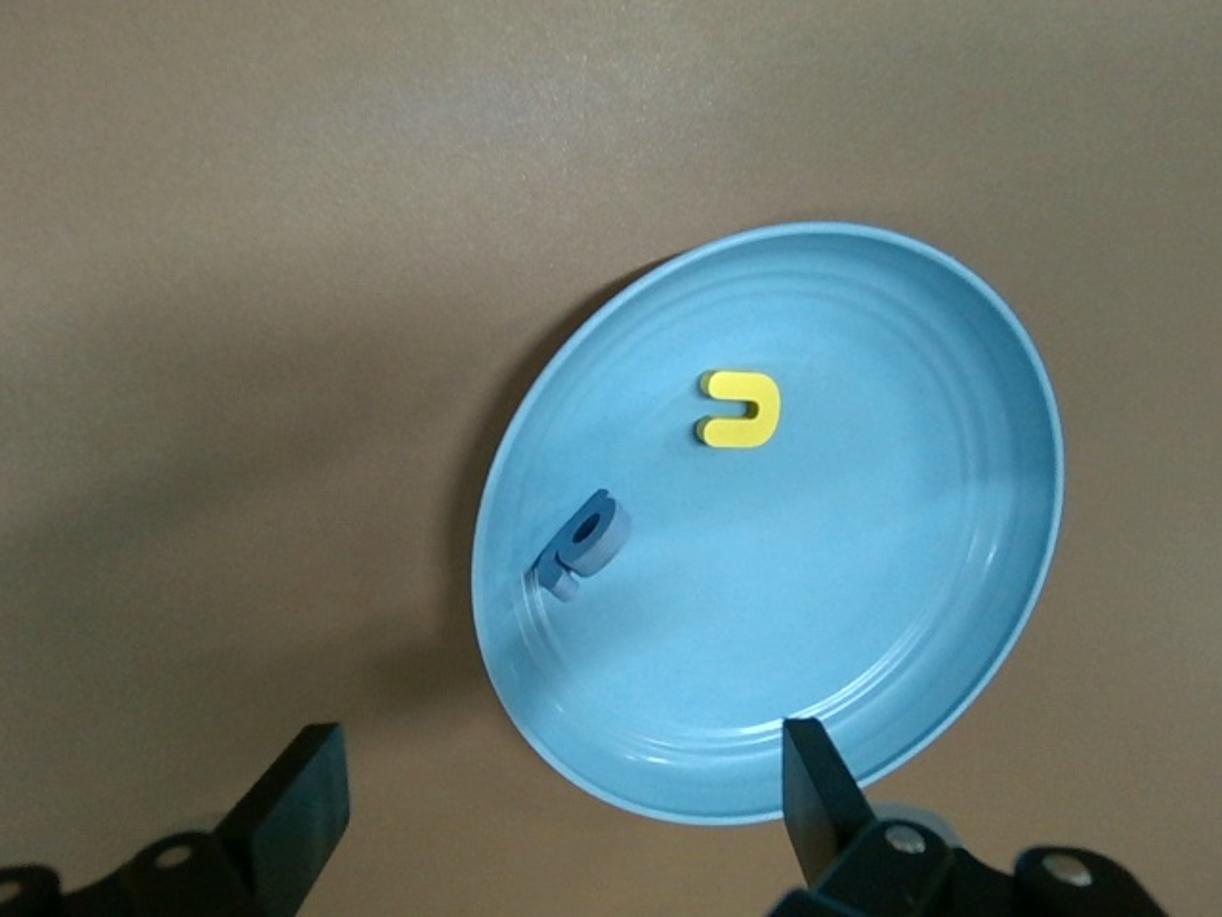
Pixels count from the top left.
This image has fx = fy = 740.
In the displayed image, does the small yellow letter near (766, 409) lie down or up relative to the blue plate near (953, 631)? up
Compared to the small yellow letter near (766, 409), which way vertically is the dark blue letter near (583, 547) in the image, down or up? down
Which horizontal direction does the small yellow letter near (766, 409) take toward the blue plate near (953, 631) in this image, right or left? right
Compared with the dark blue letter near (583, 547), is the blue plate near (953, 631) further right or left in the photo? right
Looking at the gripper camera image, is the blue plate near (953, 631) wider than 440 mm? no
